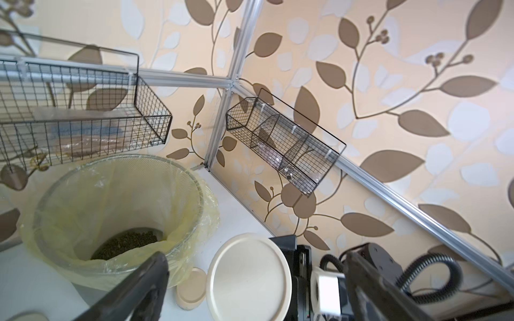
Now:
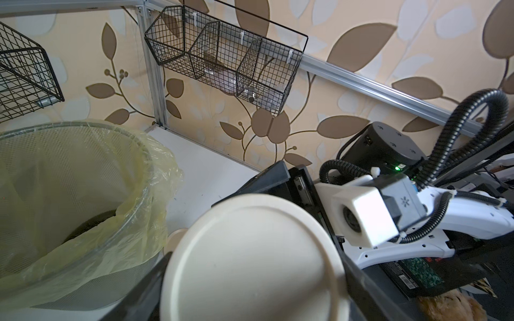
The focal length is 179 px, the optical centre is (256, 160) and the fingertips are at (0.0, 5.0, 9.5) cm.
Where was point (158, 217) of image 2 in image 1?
[192, 253]
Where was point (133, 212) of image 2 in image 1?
[182, 243]
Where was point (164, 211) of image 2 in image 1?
[195, 249]
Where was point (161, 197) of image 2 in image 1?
[200, 237]
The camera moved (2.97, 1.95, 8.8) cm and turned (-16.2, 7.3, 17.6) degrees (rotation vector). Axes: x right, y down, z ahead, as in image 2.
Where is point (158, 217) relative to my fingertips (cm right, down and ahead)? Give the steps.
Match in image 1: (192, 253)
Lens distortion: small
With the camera's turn undone = (192, 253) rotated by (16.2, -7.3, -17.6) degrees = (196, 215)
Shift in x = 196 - 158 = 38 px
Pixels from centre = 196 - 256 = -60 px
Depth = (focal length × move right - pixels from centre × move ahead) / shift = (179 × 2.97 - (-60) × 8.8) / 38 = (531.63 - (-528)) / 38 = 1059.63 / 38 = 27.9 cm
Right of the camera ≈ -15.3 cm
Down from the camera ≈ 8.4 cm
Offset = (right, down, depth) - fingertips = (-15.3, 8.4, 27.9) - (0.0, 5.0, 9.5) = (-15.3, 3.4, 18.4) cm
If I closed now, would that point be between the fingertips? no
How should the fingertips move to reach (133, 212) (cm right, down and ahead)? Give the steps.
Match in image 1: (182, 243)
Lens distortion: small, but non-square pixels can throw off triangulation
Depth by eye ≈ 25.0 cm
Right of the camera ≈ -17.1 cm
Down from the camera ≈ 6.8 cm
Offset = (right, down, depth) - fingertips = (-17.1, 6.8, 25.0) - (0.0, 5.0, 9.5) = (-17.1, 1.8, 15.5) cm
If I closed now, would that point be between the fingertips? no
